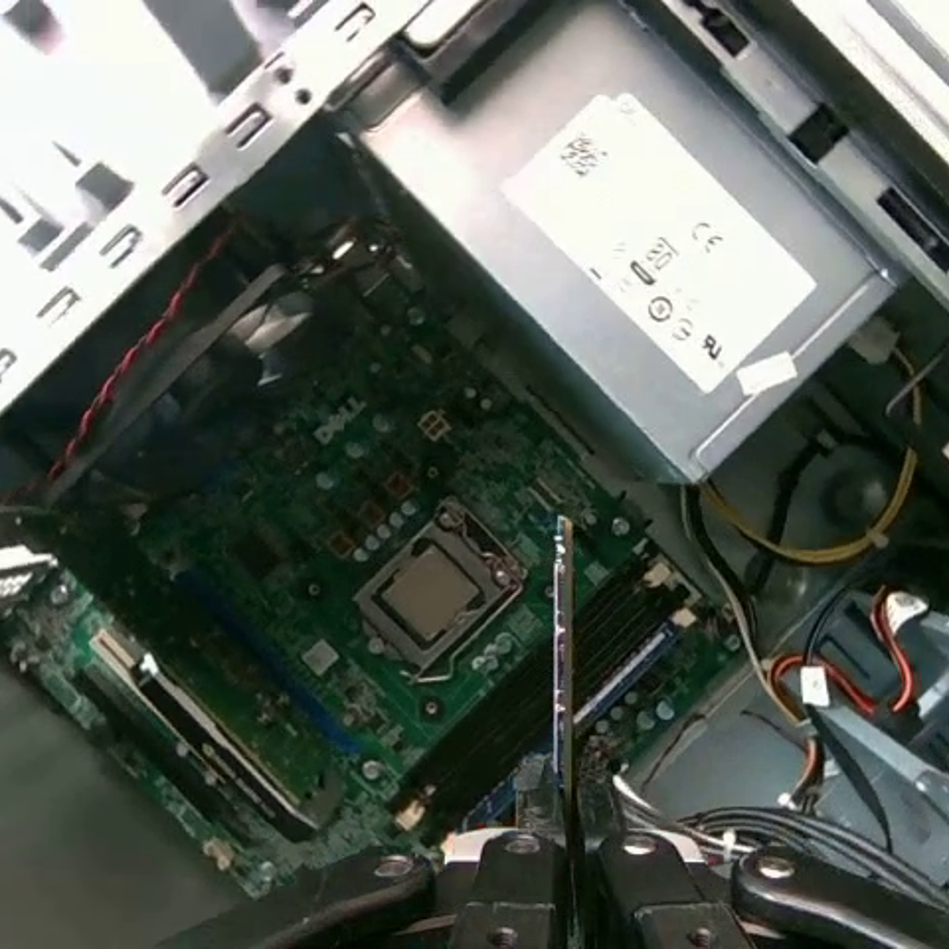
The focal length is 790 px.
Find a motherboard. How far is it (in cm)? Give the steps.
Position in the image: (305, 641)
Opposite edges: (154, 795), (572, 451)
Size in the image = √((572 − 154)² + (795 − 451)²) = 541 px
True size ≈ 24.4 cm
Distance = focal length × true size ÷ size in the image = 790 × 24.4 ÷ 541 = 35.6 cm
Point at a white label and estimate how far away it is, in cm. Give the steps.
Position in the image: (617, 192)
Opposite edges: (557, 134), (762, 338)
Size in the image = √((762 − 557)² + (338 − 134)²) = 289 px
True size ≈ 7.8 cm
Distance = focal length × true size ÷ size in the image = 790 × 7.8 ÷ 289 = 21.3 cm
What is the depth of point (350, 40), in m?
0.20
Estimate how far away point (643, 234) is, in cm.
21.0
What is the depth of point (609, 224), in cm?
21.0
